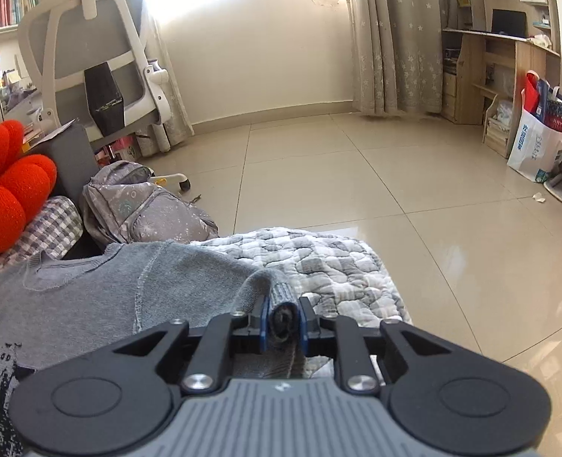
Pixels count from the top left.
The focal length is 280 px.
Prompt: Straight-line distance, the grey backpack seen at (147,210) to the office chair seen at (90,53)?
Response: About 0.606m.

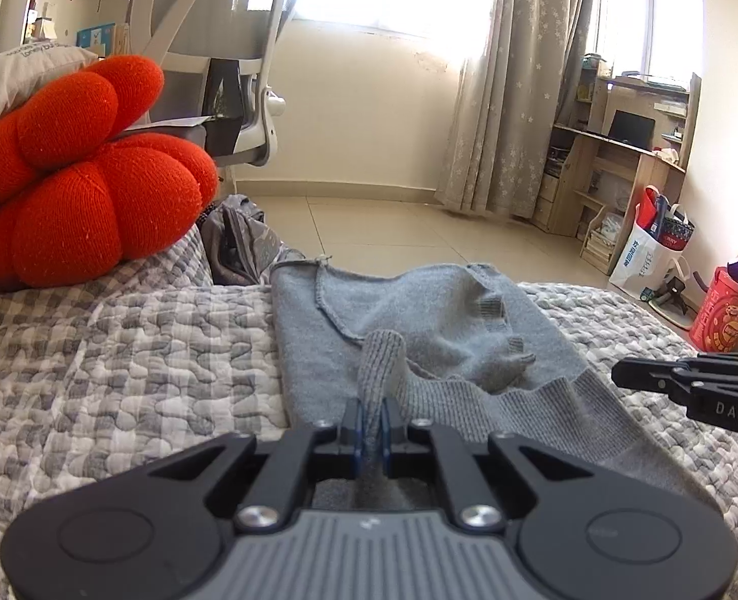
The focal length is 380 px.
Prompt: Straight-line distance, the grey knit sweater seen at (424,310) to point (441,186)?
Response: About 2.066m.

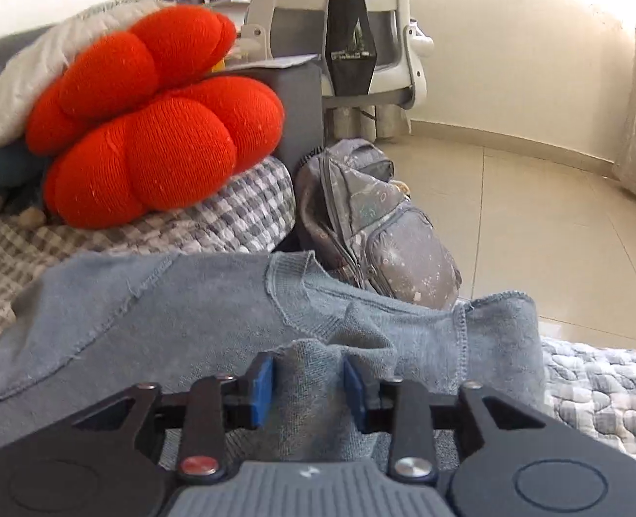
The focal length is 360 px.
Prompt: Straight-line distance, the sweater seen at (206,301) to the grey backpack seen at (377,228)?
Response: About 0.451m.

